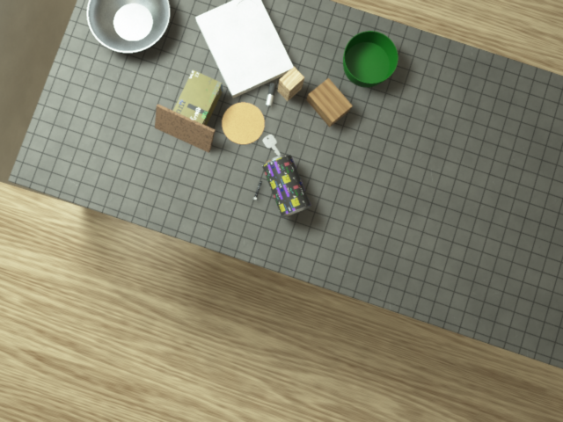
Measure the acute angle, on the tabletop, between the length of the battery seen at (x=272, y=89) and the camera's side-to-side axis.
78 deg
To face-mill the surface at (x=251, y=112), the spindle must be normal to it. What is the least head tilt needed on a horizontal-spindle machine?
90 deg
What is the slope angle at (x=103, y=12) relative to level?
35 deg
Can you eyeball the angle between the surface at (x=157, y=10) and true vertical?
59 deg
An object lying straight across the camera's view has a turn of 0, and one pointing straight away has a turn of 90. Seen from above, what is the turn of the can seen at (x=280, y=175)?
69 deg
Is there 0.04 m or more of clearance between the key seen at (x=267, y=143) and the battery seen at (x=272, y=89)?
Yes
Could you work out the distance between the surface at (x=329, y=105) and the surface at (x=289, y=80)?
0.10 m
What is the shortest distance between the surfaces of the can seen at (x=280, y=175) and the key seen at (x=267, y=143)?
0.01 m
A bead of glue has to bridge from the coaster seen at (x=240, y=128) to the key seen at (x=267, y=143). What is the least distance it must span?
0.01 m
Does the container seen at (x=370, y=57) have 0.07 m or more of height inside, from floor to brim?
No
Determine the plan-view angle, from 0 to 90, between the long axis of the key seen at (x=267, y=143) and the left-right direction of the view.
57 deg
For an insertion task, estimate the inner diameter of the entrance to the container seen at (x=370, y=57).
0.11 m
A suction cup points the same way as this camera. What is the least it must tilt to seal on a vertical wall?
84 deg
